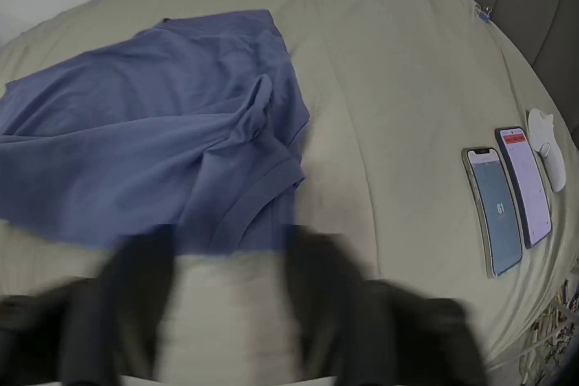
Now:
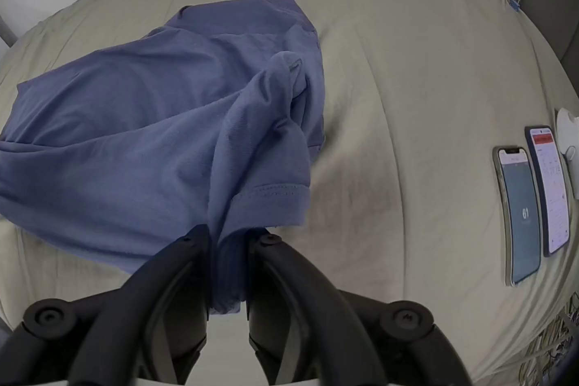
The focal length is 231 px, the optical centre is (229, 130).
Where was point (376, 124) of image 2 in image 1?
[343, 131]
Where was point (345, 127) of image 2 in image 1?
[314, 134]
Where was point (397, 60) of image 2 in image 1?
[364, 73]
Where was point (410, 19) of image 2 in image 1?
[379, 34]
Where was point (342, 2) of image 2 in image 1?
[314, 20]
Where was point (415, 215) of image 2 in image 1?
[385, 213]
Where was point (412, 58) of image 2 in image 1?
[379, 70]
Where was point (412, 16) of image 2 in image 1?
[381, 32]
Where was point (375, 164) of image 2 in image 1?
[344, 167]
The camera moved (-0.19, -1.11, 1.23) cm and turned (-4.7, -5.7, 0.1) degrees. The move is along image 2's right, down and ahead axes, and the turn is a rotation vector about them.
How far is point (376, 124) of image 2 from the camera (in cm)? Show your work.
In image 1: (343, 131)
Lens distortion: too large to triangulate
Depth ~ 18.8 cm
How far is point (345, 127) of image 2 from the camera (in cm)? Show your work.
In image 1: (314, 134)
Lens distortion: too large to triangulate
Depth ~ 19.5 cm
